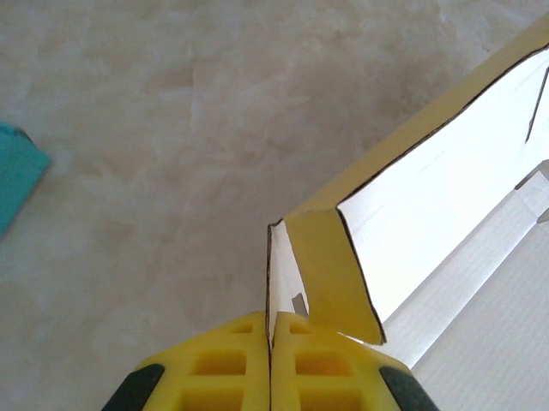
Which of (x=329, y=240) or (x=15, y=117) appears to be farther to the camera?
(x=15, y=117)

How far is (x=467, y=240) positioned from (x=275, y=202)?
133 mm

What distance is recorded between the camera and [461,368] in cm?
19.5

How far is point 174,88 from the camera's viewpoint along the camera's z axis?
25.2 centimetres

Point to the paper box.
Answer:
[429, 197]

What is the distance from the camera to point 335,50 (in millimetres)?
289

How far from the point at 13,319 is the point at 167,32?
231 mm

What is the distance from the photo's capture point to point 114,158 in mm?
223

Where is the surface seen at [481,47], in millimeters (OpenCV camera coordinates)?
(201, -152, 315)

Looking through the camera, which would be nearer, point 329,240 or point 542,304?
point 329,240

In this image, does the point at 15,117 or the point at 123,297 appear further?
the point at 15,117

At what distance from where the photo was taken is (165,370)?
0.06 m

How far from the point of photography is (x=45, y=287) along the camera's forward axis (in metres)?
0.19

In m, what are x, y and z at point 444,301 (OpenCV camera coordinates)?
(0.110, 0.059, 0.209)

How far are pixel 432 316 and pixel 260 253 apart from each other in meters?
0.11

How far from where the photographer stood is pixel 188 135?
237mm

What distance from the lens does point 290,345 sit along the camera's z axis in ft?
0.24

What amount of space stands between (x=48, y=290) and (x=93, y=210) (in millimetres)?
52
